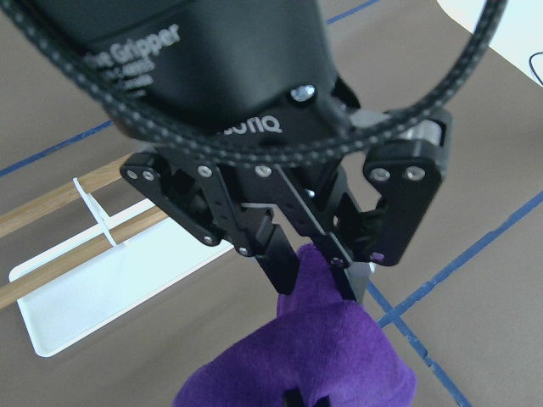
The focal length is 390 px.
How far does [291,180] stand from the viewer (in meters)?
0.125

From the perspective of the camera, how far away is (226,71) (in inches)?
3.54

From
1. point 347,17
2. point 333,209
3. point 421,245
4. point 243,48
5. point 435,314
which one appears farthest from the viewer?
point 347,17

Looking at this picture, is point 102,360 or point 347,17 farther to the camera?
point 347,17

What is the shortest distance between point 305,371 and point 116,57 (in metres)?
0.120

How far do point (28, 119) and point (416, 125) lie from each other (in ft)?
1.892

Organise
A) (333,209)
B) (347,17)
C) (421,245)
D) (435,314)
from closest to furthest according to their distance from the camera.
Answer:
(333,209), (435,314), (421,245), (347,17)

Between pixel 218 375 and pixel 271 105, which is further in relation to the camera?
pixel 218 375

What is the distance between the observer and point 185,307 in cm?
41.6

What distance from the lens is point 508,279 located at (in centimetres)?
43.4

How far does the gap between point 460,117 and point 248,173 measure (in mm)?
503

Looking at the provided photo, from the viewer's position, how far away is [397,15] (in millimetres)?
639

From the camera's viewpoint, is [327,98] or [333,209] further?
[333,209]

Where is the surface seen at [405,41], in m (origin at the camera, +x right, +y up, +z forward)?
(0.208, 0.251, 0.611)

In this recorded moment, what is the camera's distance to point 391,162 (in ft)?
0.345

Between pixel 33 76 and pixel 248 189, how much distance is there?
0.577 meters

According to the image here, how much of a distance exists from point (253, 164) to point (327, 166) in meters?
0.032

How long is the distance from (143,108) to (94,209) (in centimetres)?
27.5

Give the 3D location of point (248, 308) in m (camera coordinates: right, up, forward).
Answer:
(-0.026, -0.112, 0.416)

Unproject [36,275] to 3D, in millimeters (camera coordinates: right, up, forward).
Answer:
(-197, -61, 328)

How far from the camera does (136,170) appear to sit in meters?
0.144

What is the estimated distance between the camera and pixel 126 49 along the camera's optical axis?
0.284 ft

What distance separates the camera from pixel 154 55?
8.7cm
